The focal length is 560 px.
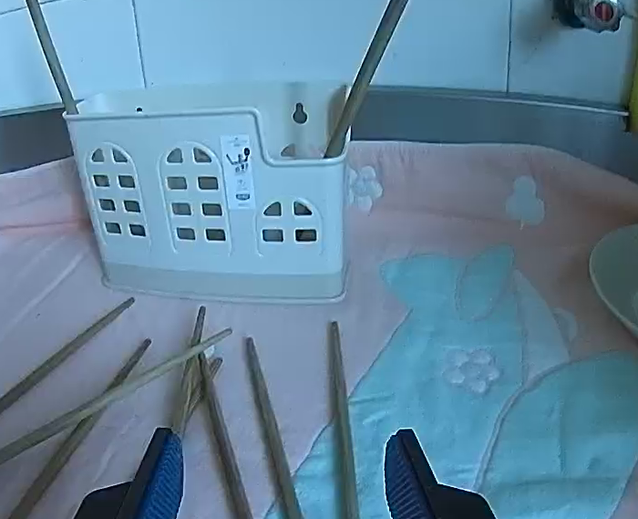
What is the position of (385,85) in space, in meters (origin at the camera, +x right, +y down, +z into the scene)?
(0.059, -0.152, 0.472)

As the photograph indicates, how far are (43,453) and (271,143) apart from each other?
257mm

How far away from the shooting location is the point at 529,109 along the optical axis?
438 mm

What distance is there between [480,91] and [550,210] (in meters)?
0.12

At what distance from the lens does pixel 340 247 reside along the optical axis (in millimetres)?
381

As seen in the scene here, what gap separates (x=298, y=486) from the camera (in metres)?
0.26

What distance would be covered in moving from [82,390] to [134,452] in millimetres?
68

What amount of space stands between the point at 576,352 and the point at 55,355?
34.9 cm

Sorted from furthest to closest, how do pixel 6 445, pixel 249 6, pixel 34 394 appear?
pixel 249 6 > pixel 34 394 > pixel 6 445

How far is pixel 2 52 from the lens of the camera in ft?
1.60

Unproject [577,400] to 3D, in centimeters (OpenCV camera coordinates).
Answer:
(15.4, 8.0, 30.0)

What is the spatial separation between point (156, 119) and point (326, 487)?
239 mm

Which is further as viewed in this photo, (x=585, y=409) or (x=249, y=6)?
(x=249, y=6)

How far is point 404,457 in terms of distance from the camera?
10.6 centimetres

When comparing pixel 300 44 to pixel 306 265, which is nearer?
pixel 306 265

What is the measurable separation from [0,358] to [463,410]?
1.015 ft

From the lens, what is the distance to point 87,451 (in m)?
0.28

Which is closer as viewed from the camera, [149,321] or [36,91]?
[149,321]

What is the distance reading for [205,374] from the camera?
1.081 feet

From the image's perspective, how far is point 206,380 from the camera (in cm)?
32.4

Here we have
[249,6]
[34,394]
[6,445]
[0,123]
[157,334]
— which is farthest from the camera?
[0,123]

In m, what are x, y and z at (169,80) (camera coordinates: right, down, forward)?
(-0.137, -0.169, 0.493)

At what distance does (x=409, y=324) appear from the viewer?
37.2 cm
